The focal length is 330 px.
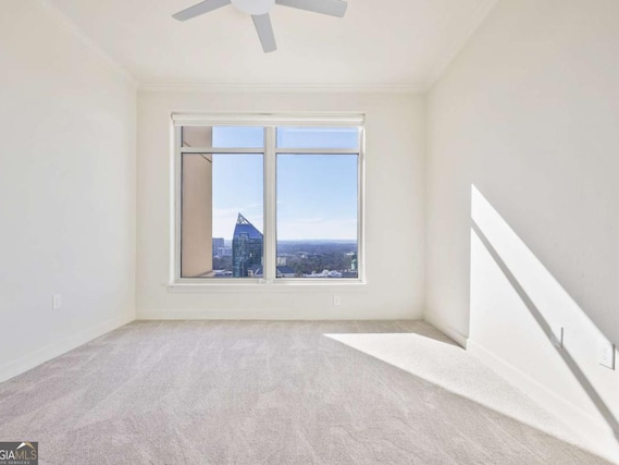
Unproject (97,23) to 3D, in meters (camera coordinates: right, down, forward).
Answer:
(-1.74, -1.71, 2.76)

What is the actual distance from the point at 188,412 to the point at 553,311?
2.12 metres

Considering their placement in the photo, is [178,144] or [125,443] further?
[178,144]

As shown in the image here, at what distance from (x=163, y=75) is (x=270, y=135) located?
4.22 feet

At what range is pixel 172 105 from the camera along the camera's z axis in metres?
3.87

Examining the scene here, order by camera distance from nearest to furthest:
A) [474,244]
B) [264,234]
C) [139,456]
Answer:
[139,456], [474,244], [264,234]

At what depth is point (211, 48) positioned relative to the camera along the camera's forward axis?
3073 mm

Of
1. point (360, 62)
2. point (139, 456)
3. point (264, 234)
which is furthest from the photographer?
point (264, 234)

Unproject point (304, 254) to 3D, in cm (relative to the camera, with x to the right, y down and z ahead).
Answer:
(-6, 26, 405)

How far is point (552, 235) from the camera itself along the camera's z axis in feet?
6.10

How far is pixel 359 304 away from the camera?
3.85m

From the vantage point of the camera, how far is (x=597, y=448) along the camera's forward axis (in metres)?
1.55

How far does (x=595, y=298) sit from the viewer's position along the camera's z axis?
1573mm

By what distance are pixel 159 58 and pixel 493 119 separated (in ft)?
10.1

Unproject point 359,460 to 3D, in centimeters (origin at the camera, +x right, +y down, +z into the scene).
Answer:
(22, 101, 148)

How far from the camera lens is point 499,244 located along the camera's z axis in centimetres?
237

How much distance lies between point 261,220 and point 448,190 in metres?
2.11

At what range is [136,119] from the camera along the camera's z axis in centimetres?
385

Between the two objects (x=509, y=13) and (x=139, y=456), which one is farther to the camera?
(x=509, y=13)

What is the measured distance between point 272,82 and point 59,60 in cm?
191

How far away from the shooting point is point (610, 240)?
58.8 inches

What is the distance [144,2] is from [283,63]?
1279 mm

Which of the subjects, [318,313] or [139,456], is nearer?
[139,456]
